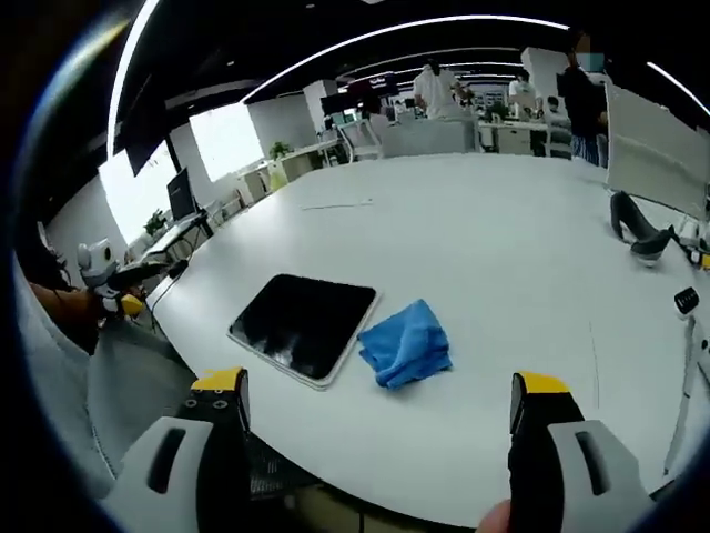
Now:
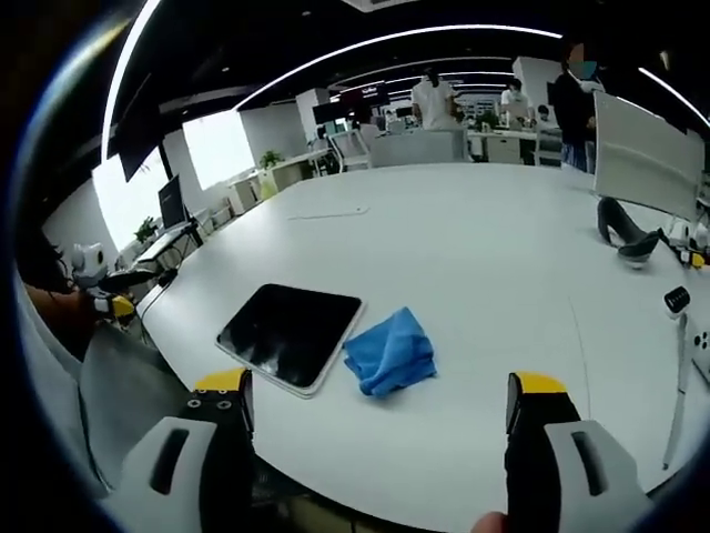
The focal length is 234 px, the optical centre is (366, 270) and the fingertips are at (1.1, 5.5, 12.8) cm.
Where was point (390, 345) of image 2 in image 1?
[406, 337]
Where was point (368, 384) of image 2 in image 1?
[384, 376]
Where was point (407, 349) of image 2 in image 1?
[423, 341]
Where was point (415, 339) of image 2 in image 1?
[431, 331]
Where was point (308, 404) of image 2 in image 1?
[323, 396]
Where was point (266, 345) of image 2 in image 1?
[280, 337]
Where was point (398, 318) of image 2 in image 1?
[415, 310]
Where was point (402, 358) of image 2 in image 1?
[418, 350]
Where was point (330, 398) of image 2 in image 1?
[344, 389]
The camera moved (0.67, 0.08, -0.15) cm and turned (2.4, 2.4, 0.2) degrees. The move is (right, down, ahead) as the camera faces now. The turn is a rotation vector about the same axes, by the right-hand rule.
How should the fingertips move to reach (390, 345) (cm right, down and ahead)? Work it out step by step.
In image 1: (406, 337)
Lens distortion: small
With the camera's turn undone = (406, 337) rotated by (-2.4, -2.4, -0.2) degrees = (397, 347)
Disparity in x = 397 - 390 = 7 px, too small to triangulate
Depth ≈ 23.0 cm
Right of the camera ≈ 2.5 cm
Down from the camera ≈ 7.6 cm
From the fingertips = (right, down, depth) - fingertips = (2.5, 7.6, 23.0) - (1.1, 5.5, 12.8) = (1.4, 2.1, 10.2) cm
Between the fingers? no
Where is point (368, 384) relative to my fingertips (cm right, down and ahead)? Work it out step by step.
In image 1: (384, 376)
Lens distortion: small
With the camera's turn undone = (384, 376) rotated by (-2.4, -2.4, -0.2) degrees = (375, 388)
Disparity in x = 375 - 368 = 7 px, too small to triangulate
Depth ≈ 20.2 cm
Right of the camera ≈ 0.2 cm
Down from the camera ≈ 10.8 cm
From the fingertips = (right, down, depth) - fingertips = (0.2, 10.8, 20.2) - (1.1, 5.5, 12.8) = (-0.9, 5.3, 7.4) cm
Between the fingers? no
